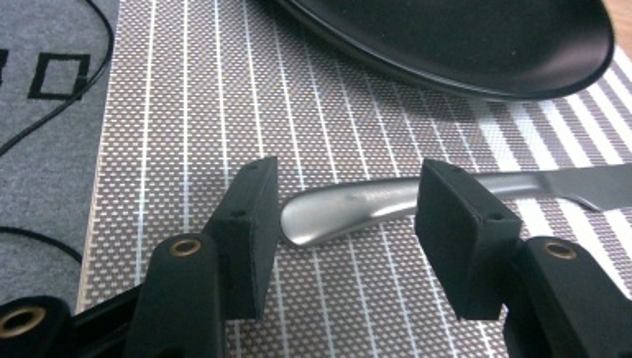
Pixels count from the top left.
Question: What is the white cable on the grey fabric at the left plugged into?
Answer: The cable there is black, and no plug is visible.

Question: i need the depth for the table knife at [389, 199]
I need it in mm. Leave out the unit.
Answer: 131

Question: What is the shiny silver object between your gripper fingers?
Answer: A table knife

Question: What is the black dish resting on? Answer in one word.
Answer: Placemat

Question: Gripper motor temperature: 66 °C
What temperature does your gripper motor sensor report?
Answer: 66 °C

